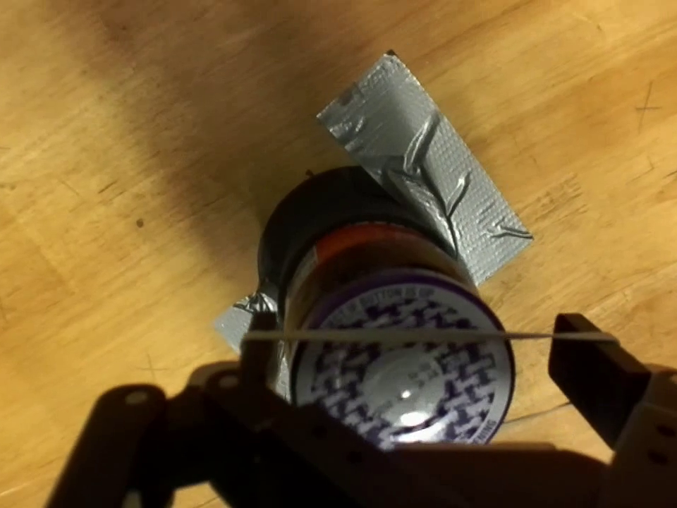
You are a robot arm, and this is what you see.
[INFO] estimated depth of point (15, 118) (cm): 25.0
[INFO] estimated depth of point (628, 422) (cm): 9.6
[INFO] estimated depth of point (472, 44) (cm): 25.5
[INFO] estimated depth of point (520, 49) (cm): 25.7
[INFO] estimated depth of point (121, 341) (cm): 28.4
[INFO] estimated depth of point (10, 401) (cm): 28.9
